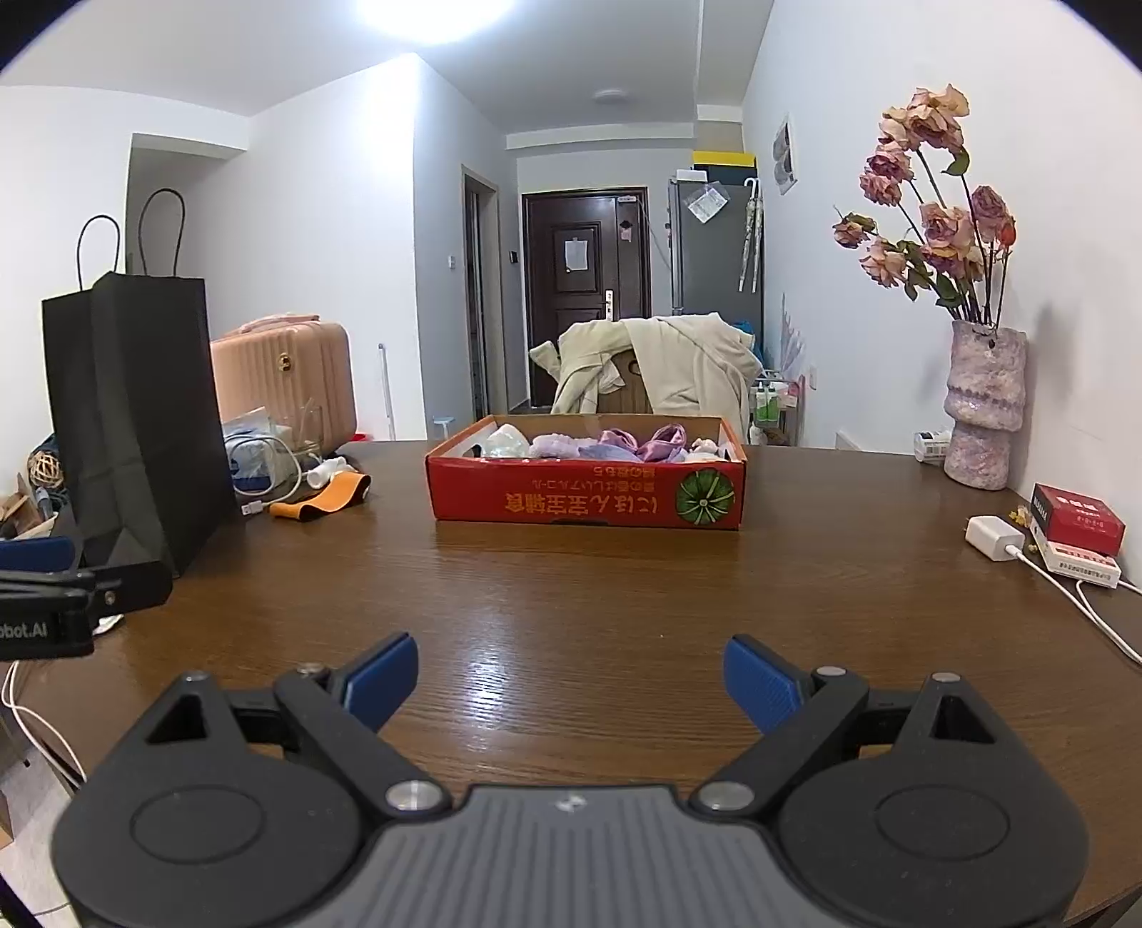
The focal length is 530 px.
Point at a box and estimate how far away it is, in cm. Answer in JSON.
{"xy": [470, 487], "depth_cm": 54.3}
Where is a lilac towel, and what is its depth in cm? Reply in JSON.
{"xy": [671, 433], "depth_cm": 67.3}
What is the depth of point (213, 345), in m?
0.715
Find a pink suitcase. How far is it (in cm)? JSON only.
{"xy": [287, 365], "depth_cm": 71.9}
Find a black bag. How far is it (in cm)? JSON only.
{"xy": [144, 462], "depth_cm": 39.7}
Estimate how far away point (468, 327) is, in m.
3.648
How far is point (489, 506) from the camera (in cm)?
54.8
